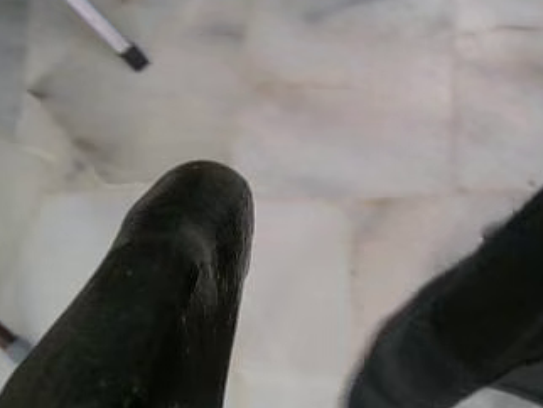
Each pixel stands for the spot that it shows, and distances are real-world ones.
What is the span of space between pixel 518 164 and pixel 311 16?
1.086 feet

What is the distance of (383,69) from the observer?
32.53 inches

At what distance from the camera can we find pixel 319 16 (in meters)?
0.875

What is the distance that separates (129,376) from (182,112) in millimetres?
857

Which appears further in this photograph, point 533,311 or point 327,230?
point 327,230

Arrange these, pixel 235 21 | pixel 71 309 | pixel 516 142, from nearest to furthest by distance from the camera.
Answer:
pixel 71 309 < pixel 516 142 < pixel 235 21

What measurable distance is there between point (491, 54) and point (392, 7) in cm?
14.3

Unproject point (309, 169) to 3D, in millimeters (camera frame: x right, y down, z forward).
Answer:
(46, -41, 823)

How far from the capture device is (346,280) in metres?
0.769

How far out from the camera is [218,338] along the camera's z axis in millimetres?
81

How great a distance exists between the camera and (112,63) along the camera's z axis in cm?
95.7

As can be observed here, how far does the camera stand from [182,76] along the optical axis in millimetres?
916

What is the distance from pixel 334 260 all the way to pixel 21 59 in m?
0.547

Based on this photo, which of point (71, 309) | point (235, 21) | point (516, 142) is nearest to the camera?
point (71, 309)

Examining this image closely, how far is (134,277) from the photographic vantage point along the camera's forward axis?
70 millimetres

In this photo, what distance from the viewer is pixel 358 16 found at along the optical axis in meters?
0.857

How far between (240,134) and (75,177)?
0.226 metres

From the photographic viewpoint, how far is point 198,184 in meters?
0.094

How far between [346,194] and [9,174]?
0.460 m

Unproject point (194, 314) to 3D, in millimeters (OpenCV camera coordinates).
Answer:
(-7, 11, 71)

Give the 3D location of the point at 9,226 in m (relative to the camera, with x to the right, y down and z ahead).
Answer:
(-0.332, 0.028, 0.937)

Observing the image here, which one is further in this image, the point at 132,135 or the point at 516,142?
the point at 132,135
